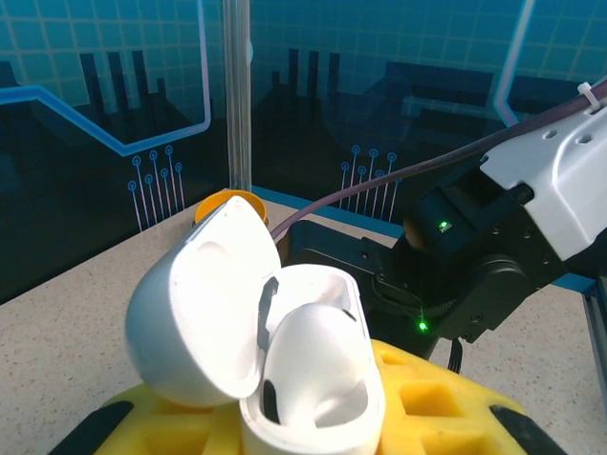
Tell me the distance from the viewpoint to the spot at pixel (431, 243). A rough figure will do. 21 cm
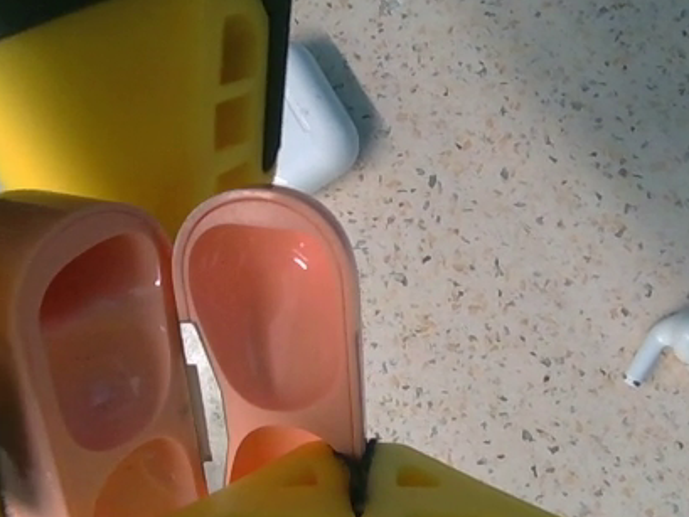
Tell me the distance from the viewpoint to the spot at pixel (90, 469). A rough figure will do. 8 cm
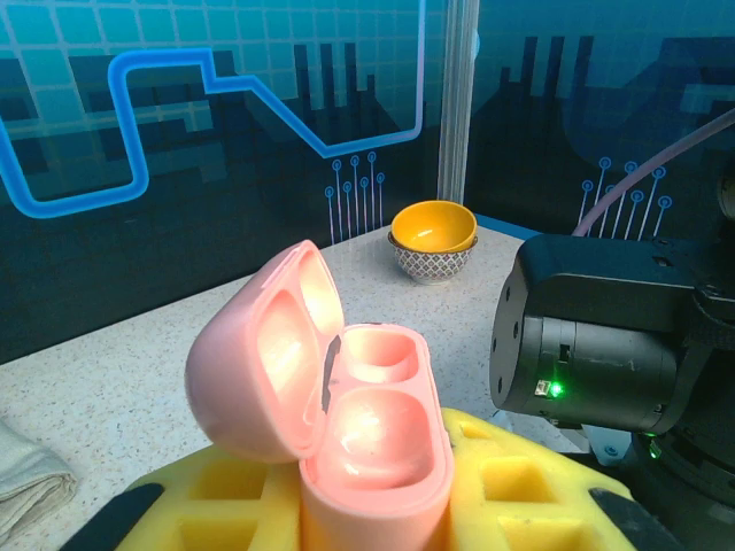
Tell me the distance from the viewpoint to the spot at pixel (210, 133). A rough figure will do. 55 cm
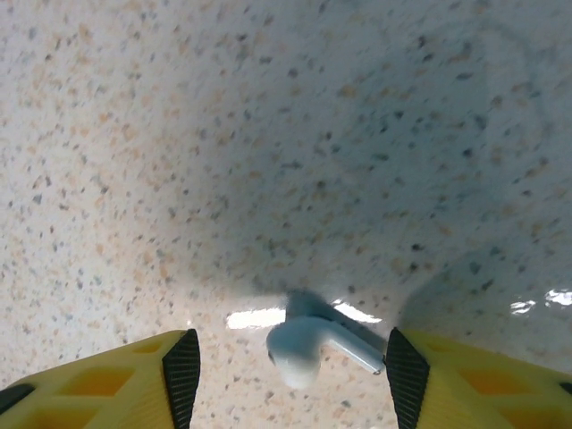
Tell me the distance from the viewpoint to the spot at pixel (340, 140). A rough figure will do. 9 cm
